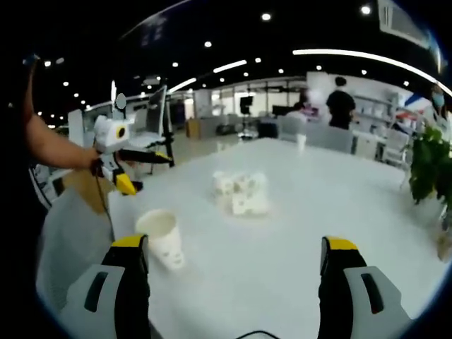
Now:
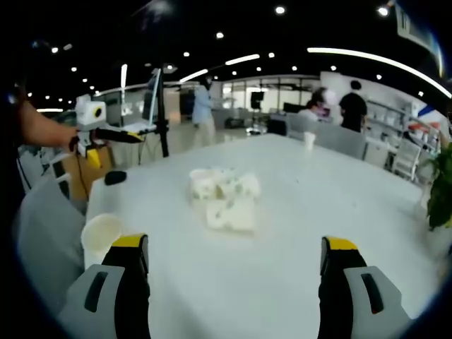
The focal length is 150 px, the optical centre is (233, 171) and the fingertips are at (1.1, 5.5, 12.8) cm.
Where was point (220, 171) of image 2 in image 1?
[232, 172]
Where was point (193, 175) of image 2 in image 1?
[216, 175]
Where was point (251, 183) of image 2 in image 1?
[261, 178]
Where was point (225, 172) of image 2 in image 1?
[236, 173]
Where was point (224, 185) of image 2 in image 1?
[240, 182]
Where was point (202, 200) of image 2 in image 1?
[224, 195]
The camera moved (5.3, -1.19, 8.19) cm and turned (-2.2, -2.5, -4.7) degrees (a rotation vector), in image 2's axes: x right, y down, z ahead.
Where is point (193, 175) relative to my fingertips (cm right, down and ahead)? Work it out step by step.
Same point in image 1: (216, 175)
Lens distortion: small
Corrected for the turn = (216, 175) rotated by (2.2, 2.5, 4.7) degrees = (223, 168)
Disparity in x = 223 - 193 = 30 px
Pixels from centre = 223 - 233 = -10 px
Depth = (focal length * move right - pixels from centre * move ahead) / disparity = (150 * 5.3 - (-10) * 8.19) / 30 = (795 - (-81.9)) / 30 = 876.9 / 30 = 29.2 cm
Right of the camera = (x - centre x) * depth / focal length = (193 - 233) * 29.2 / 150 = -7.8 cm
Down from the camera = (y - centre y) * depth / focal length = (175 - 171) * 29.2 / 150 = 0.8 cm
Offset = (right, down, depth) - fingertips = (-7.8, 0.8, 29.2) - (1.1, 5.5, 12.8) = (-8.9, -4.7, 16.4) cm
Between the fingers? no
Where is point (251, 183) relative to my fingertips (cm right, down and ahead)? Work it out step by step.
Same point in image 1: (261, 178)
Lens distortion: small
Corrected for the turn = (261, 178) rotated by (2.2, 2.5, 4.7) degrees = (267, 175)
Disparity in x = 267 - 251 = 16 px
Pixels from centre = 267 - 233 = 34 px
Depth = (focal length * move right - pixels from centre * move ahead) / disparity = (150 * 5.3 - 34 * 8.19) / 16 = (795 - 278.46) / 16 = 516.54 / 16 = 32.3 cm
Right of the camera ~ 3.8 cm
Down from the camera ~ 2.4 cm
Offset = (right, down, depth) - fingertips = (3.8, 2.4, 32.3) - (1.1, 5.5, 12.8) = (2.7, -3.1, 19.5) cm
Between the fingers? no
